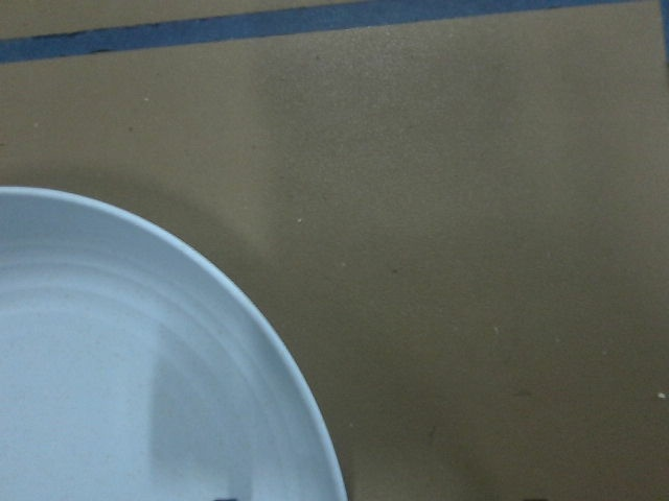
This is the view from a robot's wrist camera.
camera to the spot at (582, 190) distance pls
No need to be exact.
Close to 17 cm.
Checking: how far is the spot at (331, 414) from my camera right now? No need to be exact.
17 cm.
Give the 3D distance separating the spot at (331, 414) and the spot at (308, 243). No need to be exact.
About 6 cm, straight-line.
